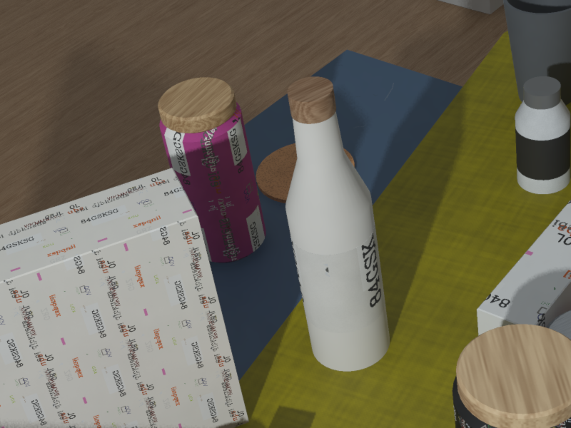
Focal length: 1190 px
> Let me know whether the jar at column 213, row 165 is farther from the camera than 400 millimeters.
Yes.
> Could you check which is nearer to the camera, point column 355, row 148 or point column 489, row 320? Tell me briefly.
Should be point column 489, row 320.
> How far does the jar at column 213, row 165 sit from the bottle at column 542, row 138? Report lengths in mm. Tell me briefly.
Just about 273 millimeters.
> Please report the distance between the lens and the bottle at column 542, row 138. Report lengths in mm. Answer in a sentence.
Its depth is about 980 millimeters.
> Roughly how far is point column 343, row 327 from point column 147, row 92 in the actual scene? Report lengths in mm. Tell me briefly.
Looks like 1890 millimeters.
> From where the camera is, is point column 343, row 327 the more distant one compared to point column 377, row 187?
No.
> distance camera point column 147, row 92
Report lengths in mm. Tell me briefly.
Around 2682 millimeters.
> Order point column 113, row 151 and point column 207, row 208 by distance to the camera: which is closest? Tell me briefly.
point column 207, row 208
